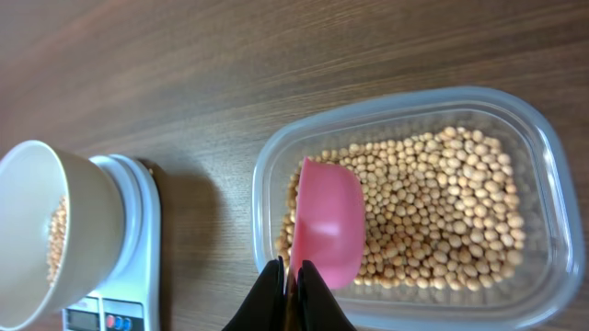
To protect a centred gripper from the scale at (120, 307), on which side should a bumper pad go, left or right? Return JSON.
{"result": "left"}

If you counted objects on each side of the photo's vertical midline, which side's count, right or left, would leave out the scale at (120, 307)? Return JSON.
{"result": "right"}

